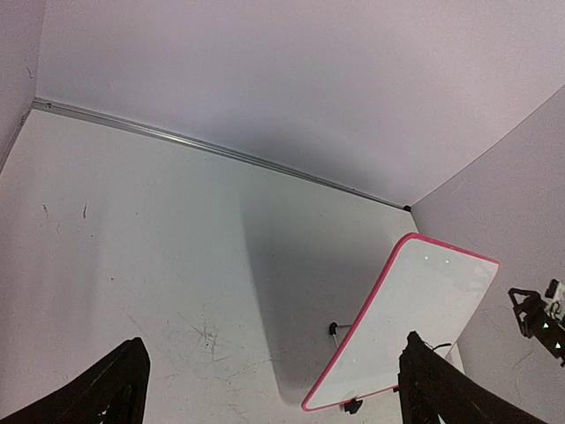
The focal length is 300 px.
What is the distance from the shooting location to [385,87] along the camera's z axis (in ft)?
1.867

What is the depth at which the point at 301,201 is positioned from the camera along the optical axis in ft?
2.222

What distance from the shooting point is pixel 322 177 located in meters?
0.791

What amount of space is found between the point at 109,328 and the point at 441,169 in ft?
3.128

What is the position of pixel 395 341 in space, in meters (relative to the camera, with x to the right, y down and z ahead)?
(0.183, 0.203, 0.398)

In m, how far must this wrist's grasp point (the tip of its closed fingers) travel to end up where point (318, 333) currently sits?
0.448

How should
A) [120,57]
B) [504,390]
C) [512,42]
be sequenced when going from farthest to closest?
[504,390]
[512,42]
[120,57]

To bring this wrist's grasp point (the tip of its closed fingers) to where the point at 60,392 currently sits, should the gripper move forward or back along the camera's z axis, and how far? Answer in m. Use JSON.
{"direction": "back", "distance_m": 0.040}

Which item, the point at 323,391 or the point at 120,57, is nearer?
the point at 323,391

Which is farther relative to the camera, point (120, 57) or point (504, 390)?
point (504, 390)

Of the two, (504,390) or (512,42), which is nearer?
(512,42)

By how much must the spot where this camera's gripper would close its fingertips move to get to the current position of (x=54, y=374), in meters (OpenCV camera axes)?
(-0.262, 0.147, 0.158)

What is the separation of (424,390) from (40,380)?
0.389 metres

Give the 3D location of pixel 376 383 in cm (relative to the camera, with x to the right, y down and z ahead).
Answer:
(17.5, 30.6, 43.8)

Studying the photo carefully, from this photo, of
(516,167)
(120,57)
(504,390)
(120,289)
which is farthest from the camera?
(516,167)

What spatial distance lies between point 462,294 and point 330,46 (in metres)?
0.505

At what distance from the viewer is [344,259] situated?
65.2cm

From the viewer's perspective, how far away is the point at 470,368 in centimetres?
69.2

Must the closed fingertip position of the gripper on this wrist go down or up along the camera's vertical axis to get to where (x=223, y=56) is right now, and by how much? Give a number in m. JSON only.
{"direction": "up", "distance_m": 0.309}

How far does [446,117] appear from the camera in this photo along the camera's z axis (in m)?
0.664

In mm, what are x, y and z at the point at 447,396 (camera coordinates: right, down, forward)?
(46, 51, 60)

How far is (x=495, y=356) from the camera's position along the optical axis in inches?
25.15

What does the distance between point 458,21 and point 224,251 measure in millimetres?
628

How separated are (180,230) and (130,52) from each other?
12.45 inches

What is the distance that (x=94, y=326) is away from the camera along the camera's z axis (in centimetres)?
31.4

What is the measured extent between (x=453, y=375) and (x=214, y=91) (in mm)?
554

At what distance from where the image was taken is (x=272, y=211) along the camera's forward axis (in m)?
0.608
